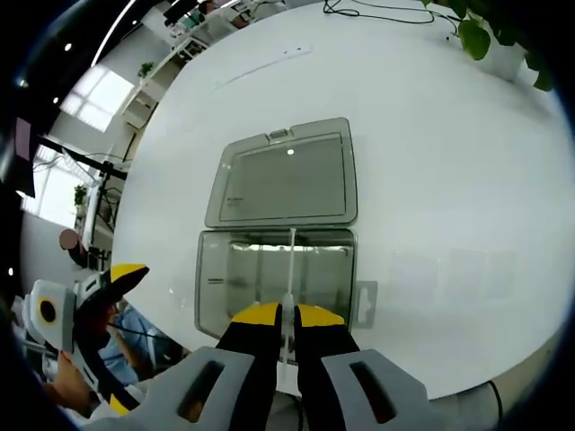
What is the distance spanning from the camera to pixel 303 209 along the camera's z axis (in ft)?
0.565

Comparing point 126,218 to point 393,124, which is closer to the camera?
point 393,124

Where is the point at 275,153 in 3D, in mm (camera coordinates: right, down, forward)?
(-14, -75, 208)

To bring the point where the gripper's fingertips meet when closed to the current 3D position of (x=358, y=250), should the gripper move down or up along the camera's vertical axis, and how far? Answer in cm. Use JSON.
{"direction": "up", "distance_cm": 3.2}

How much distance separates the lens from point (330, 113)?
0.216m

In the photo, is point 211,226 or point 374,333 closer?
point 374,333

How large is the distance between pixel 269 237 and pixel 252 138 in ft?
0.400

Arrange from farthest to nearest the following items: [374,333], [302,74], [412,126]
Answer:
1. [302,74]
2. [412,126]
3. [374,333]

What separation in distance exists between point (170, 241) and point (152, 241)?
80 mm

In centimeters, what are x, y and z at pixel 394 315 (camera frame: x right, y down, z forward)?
(9.8, 8.8, 13.8)

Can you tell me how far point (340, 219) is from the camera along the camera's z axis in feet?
0.480

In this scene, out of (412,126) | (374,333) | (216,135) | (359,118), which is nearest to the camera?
(374,333)

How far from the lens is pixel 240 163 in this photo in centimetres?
22.2

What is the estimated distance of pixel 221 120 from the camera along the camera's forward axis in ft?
1.020

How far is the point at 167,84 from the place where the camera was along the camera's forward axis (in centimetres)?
230.2

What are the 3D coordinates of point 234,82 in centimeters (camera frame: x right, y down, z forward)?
(-12.5, -31.9, 34.4)

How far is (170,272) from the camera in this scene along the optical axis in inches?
10.82

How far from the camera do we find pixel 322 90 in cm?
23.1

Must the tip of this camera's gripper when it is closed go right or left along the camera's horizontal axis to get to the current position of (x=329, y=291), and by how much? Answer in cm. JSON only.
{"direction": "right", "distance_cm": 3.5}

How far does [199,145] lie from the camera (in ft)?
1.052

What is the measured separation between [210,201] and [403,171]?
0.216 meters

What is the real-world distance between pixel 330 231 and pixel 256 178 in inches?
4.25

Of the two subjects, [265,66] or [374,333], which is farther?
[265,66]

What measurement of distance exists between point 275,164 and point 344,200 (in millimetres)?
91

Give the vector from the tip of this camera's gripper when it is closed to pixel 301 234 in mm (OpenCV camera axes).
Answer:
(8, -49, 39)

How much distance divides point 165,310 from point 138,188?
1.228 ft

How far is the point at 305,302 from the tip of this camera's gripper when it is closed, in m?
0.055
